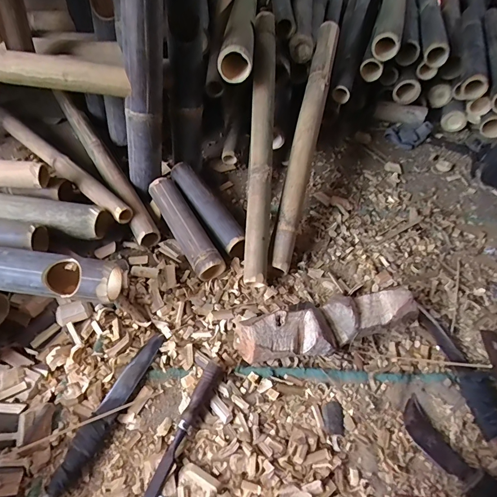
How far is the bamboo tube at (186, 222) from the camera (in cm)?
74.7
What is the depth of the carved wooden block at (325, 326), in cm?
64.2
